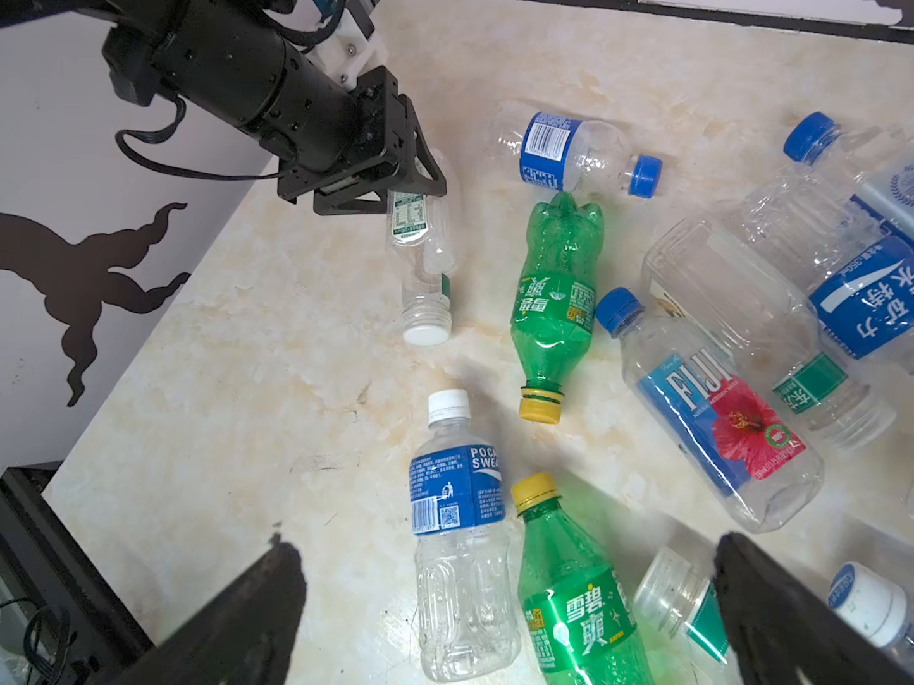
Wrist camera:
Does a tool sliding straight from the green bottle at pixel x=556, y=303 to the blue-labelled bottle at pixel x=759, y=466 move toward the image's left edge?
No

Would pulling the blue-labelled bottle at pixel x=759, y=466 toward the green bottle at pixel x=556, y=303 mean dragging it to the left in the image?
Yes

